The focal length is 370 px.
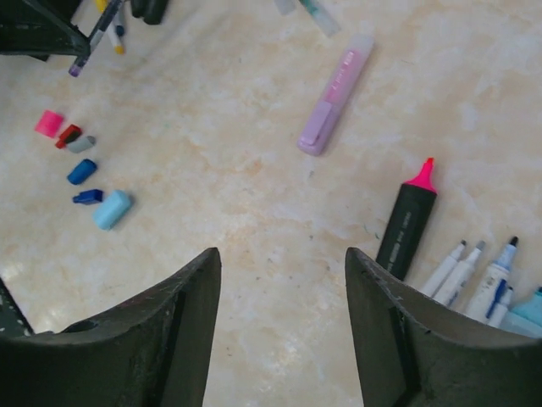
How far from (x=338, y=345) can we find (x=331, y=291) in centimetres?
4.1

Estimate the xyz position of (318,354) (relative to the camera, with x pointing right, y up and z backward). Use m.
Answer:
(0.036, -0.116, -0.278)

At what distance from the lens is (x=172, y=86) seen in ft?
1.369

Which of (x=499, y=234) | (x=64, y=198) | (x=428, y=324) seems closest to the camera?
(x=428, y=324)

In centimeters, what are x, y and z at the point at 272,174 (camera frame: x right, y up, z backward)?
(0.2, 2.7, -33.7)

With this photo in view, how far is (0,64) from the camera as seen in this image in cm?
57.0

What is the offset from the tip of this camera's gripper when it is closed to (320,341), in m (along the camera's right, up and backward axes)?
(0.033, -0.085, -0.131)

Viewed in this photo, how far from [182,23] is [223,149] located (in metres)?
0.186

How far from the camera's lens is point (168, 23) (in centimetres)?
44.8

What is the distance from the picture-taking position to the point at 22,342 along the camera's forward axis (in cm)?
4.3

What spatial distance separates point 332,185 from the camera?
311mm

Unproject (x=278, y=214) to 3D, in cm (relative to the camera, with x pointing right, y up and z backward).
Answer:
(0.7, -1.0, -32.4)

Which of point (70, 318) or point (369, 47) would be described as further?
point (70, 318)

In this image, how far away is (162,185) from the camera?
385 millimetres

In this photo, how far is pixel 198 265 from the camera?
0.120 m

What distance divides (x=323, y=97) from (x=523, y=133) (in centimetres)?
16.0

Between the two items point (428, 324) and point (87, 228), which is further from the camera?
point (87, 228)

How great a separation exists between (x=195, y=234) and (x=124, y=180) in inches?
4.59

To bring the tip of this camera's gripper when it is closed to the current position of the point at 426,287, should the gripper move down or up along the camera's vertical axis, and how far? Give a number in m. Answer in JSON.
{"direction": "down", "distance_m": 0.038}

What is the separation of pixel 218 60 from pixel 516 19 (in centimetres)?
28.2

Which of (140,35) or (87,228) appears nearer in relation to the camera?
(87,228)

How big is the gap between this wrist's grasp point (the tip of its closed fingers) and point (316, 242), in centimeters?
15.8

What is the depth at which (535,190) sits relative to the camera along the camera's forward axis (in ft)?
0.817

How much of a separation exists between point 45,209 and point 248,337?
302 mm

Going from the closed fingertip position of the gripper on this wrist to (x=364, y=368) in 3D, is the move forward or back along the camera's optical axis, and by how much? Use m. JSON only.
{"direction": "back", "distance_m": 0.034}

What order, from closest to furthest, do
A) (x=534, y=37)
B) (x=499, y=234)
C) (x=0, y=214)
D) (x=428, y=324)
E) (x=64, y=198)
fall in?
(x=428, y=324), (x=499, y=234), (x=534, y=37), (x=64, y=198), (x=0, y=214)

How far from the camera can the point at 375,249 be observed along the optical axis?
0.927 ft
